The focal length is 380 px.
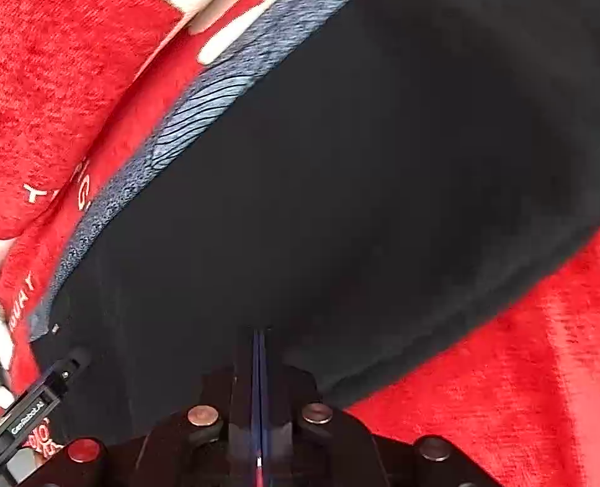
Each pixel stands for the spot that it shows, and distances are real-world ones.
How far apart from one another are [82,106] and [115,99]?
0.028m

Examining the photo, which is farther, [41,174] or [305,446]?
[41,174]

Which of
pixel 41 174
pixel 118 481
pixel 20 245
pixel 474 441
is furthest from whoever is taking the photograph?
pixel 20 245

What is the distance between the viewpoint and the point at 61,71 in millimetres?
212

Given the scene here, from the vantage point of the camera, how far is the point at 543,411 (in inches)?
4.86

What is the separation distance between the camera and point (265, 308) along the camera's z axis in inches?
6.61

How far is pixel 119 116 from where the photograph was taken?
0.970 feet

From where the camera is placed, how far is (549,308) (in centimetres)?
12.5

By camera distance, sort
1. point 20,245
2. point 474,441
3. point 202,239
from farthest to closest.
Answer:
1. point 20,245
2. point 202,239
3. point 474,441

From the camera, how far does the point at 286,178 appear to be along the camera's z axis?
162 mm

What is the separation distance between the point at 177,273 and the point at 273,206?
71 millimetres

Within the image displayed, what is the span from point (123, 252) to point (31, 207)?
0.749ft

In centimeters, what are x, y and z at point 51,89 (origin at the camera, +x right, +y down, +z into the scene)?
(-18.1, -11.5, 22.2)

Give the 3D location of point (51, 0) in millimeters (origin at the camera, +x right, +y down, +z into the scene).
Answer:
(-147, -150, 161)

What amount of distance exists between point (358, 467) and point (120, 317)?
0.689ft

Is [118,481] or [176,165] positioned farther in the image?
[176,165]

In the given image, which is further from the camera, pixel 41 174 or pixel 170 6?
pixel 41 174

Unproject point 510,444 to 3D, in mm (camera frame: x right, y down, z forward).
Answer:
(93, 85, 130)

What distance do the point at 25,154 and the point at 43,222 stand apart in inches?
5.76

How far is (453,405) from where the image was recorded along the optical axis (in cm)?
14.3

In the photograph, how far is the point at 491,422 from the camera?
13.5cm

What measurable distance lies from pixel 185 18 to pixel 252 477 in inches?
10.27

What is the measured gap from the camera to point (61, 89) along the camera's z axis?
0.226 m
